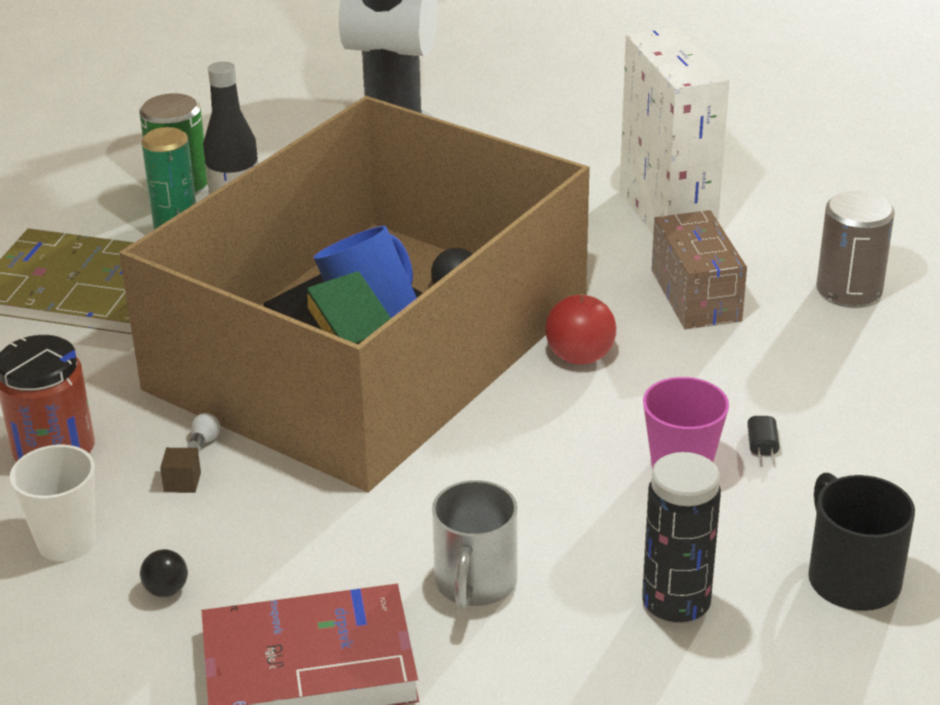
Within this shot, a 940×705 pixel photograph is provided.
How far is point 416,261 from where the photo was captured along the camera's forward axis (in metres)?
1.984

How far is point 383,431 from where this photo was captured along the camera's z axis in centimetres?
163.9

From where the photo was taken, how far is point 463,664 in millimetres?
1468

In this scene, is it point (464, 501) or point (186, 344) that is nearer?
point (464, 501)

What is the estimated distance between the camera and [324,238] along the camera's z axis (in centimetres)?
197.6

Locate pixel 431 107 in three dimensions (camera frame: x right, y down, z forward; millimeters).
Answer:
(-51, -328, 2298)

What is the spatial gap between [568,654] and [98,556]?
0.448 meters

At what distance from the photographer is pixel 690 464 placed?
1.444 m

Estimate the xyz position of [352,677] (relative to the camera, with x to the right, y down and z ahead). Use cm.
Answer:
(-9.7, 26.9, 142.1)

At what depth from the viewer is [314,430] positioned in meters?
1.655

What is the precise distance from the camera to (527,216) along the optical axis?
1739mm

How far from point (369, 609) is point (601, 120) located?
975 millimetres

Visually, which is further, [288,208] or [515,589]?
[288,208]

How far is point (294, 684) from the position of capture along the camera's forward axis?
4.644 ft

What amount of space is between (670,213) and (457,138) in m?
0.265

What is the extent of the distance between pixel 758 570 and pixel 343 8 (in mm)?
891

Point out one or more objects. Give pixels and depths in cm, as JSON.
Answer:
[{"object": "cube", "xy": [180, 470], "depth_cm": 164.2}, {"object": "can", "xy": [168, 173], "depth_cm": 196.2}]

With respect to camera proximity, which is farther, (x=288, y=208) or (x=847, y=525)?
(x=288, y=208)
